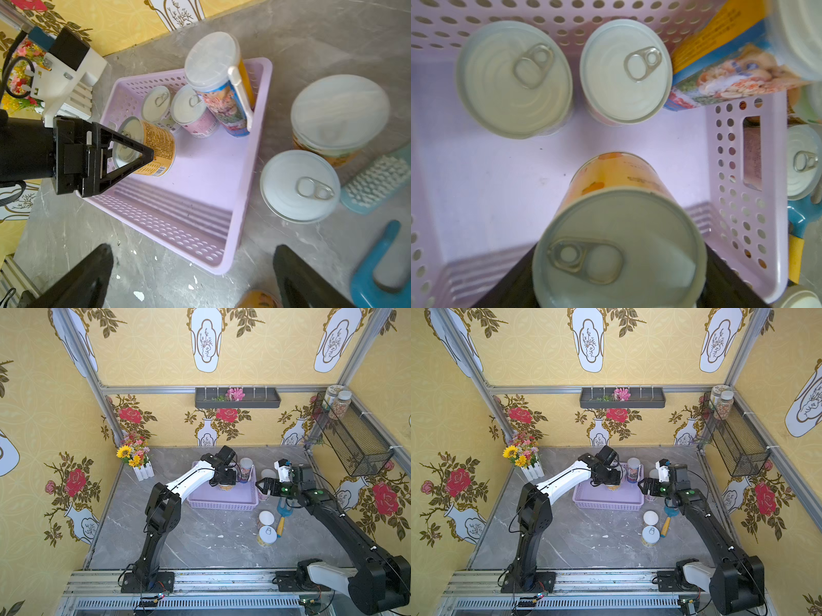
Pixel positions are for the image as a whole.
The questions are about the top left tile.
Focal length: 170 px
Q1. How far are the pincers' tips from the tall can near x=225, y=107?
A1. 17.0 cm

